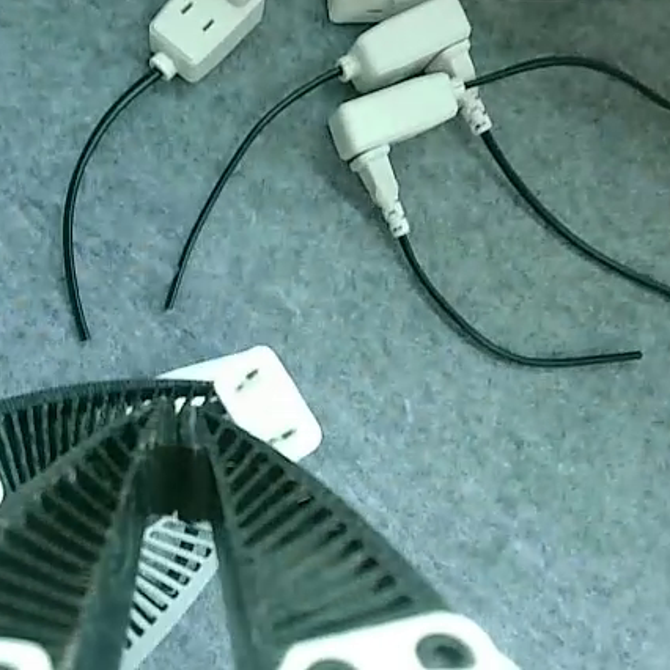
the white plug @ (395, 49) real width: 25 millimeters
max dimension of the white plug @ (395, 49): 55 millimeters
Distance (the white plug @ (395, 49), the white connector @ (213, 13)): 78 millimeters
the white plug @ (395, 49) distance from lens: 297 millimeters
